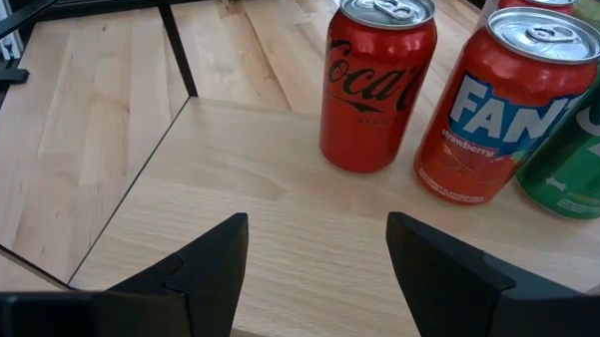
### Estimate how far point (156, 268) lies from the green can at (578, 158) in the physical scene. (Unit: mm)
247 mm

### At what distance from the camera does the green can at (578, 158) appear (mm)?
204 mm

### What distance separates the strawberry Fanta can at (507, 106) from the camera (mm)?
171 mm

